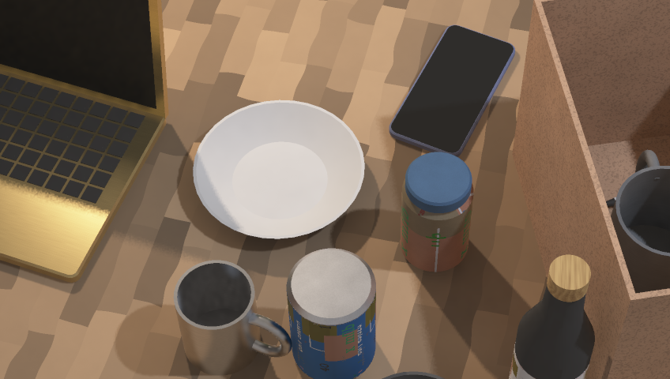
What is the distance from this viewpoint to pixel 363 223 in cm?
132.5

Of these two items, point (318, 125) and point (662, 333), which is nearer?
point (662, 333)

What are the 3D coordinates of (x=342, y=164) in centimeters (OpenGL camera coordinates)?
(0.7, 2.4, -135.0)

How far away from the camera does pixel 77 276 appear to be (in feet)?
4.225

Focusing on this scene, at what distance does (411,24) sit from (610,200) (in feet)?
0.964

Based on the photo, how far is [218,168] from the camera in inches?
53.22

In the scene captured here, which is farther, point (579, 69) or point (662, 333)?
point (579, 69)

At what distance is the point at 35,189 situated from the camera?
134.0cm

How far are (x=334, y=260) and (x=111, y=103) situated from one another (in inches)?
13.74

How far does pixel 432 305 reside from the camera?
4.173 ft

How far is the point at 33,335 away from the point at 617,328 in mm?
523

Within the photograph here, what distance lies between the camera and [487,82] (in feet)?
4.628

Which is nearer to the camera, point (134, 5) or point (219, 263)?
point (219, 263)

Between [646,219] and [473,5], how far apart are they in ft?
1.196

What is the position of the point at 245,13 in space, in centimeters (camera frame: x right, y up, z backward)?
(-9.4, 18.6, -148.2)

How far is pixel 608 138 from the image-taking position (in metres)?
1.364

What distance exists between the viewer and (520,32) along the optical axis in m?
1.459

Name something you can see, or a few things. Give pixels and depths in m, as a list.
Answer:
- phone (452, 91): 1.405 m
